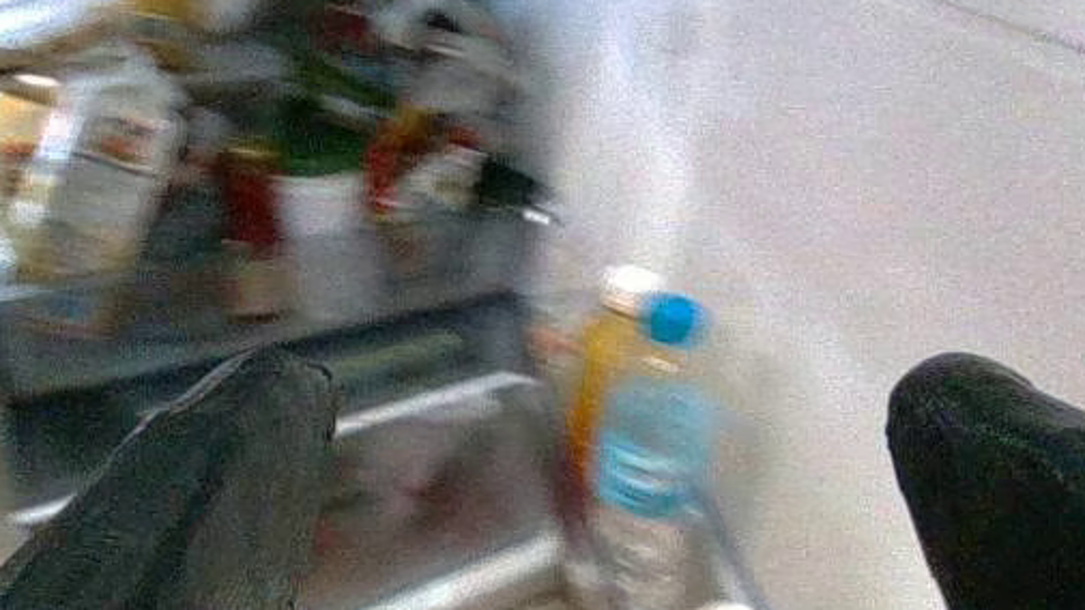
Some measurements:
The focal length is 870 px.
**Question:** What would you say the width of the blue-capped bottle is?
**Answer:** 6.1 cm

**Question:** Looking at this photo, what's the depth of the blue-capped bottle?
**Answer:** 46.0 cm

